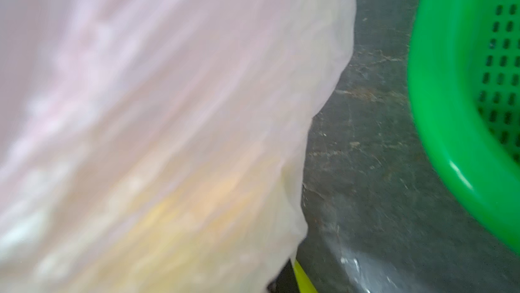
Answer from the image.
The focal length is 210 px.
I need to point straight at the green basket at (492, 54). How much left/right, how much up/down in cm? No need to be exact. 15 cm to the right and 7 cm up
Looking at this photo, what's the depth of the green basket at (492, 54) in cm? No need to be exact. approx. 14 cm
